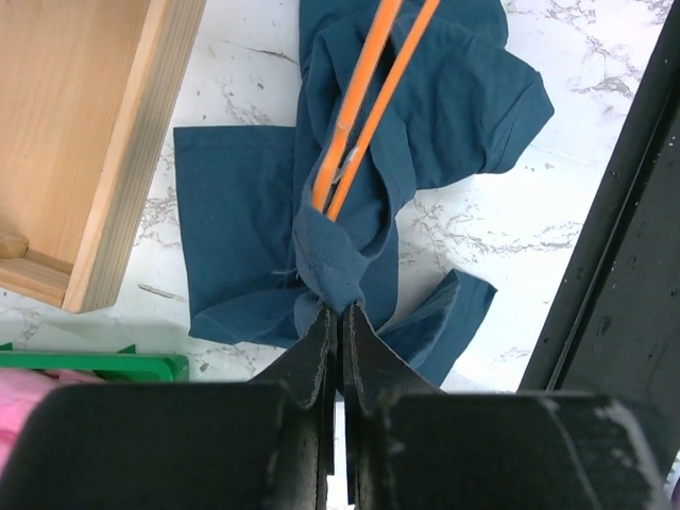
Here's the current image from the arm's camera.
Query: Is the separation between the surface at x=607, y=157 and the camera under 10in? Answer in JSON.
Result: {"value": false}
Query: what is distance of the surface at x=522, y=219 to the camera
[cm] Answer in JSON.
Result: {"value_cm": 37.1}
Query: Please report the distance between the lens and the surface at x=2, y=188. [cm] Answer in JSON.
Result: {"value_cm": 39.7}
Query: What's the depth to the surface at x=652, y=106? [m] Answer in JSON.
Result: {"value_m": 0.362}
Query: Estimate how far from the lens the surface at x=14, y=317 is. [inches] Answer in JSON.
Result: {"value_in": 16.0}
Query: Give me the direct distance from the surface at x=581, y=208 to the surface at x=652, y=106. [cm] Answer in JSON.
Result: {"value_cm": 10.8}
